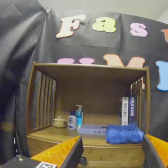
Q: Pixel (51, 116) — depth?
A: 0.792 m.
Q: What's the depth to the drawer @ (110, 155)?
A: Looks like 0.405 m.
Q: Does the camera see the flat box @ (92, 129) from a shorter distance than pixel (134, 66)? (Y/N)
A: Y
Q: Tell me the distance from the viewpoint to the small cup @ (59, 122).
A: Approximately 0.731 m.
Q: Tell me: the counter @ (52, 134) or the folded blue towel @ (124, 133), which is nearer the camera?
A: Going with the folded blue towel.
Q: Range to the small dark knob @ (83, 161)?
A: Roughly 0.396 m from the viewpoint.
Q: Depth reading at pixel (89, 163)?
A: Maybe 0.407 m.
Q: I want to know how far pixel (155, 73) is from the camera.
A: It's roughly 0.913 m from the lens.
